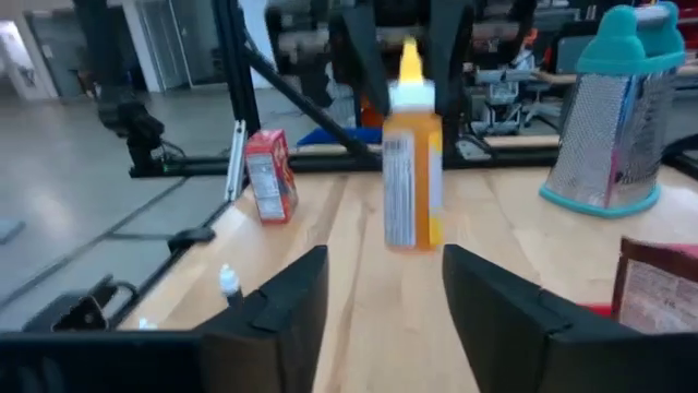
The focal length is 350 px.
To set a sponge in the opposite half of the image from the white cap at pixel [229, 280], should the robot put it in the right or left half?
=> right
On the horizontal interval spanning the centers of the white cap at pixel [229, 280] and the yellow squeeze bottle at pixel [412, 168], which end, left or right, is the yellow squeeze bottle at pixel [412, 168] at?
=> right
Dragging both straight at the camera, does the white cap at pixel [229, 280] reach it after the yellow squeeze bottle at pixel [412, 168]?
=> yes
